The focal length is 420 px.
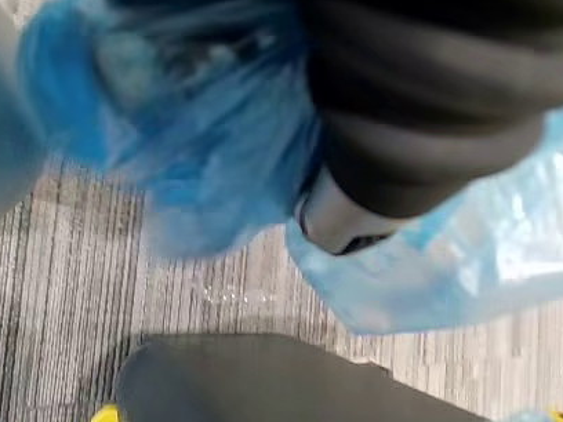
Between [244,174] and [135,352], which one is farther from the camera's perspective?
[135,352]

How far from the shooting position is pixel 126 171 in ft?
0.433

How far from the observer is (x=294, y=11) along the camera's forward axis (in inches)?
3.23

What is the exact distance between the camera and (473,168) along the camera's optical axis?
2.61 inches

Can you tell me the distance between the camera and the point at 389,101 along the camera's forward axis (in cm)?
5.9

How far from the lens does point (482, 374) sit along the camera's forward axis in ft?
2.549

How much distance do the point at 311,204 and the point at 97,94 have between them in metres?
0.069

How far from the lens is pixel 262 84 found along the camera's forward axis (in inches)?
4.02

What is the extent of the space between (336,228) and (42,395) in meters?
0.540

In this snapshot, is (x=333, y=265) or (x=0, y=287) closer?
(x=333, y=265)

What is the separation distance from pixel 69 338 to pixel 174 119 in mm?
493

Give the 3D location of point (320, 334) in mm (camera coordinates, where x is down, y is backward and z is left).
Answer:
(196, -670, -63)

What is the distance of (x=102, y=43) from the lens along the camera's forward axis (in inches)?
4.22

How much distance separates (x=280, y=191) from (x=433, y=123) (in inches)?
2.76

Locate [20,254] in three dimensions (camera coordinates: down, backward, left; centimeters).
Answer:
(5.0, -49.0, 30.4)

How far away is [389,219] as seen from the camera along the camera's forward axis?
3.43 inches

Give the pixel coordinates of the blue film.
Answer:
(171, 122)

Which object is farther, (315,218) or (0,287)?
(0,287)
